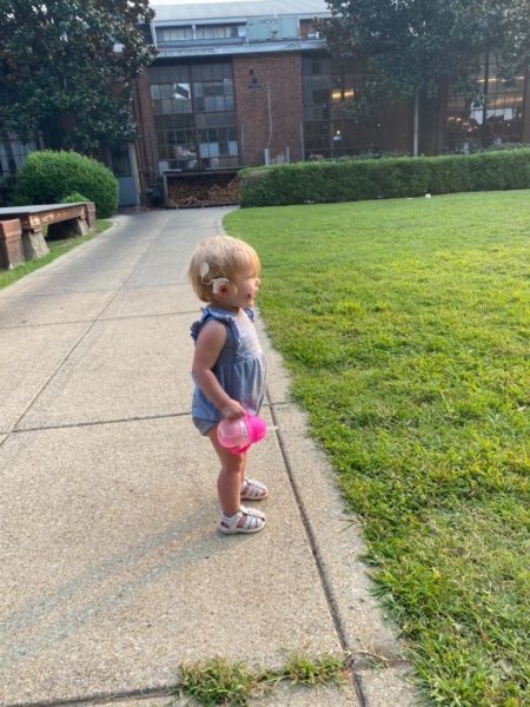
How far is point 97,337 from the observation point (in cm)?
468

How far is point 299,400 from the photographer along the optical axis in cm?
314

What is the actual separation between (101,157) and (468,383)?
79.8 ft

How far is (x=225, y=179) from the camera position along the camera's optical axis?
23734 mm

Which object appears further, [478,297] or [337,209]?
[337,209]

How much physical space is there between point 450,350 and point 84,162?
14765mm

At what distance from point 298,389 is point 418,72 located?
81.4ft

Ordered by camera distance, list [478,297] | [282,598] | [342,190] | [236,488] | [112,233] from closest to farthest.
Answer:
[282,598] → [236,488] → [478,297] → [112,233] → [342,190]

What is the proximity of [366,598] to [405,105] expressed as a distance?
2915 centimetres

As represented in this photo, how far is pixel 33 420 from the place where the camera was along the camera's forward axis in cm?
313

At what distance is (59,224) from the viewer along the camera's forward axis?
12.7m

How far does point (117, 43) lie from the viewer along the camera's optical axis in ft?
72.1

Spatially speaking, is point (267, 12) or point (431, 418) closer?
point (431, 418)

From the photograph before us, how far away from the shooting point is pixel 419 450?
7.93 ft

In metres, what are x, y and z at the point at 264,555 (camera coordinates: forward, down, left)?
(1.92, 0.71, 0.00)

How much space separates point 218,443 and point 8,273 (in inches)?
275

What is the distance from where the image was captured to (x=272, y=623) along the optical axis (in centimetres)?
161

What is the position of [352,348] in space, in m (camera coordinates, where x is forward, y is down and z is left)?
(3.79, -0.04, -0.61)

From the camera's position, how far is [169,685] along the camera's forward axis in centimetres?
143

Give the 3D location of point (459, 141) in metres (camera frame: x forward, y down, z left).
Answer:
(27.44, -10.68, -9.85)

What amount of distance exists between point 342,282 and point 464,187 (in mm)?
14572

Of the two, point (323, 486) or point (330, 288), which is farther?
point (330, 288)

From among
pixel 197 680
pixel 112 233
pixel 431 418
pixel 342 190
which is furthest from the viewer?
pixel 342 190
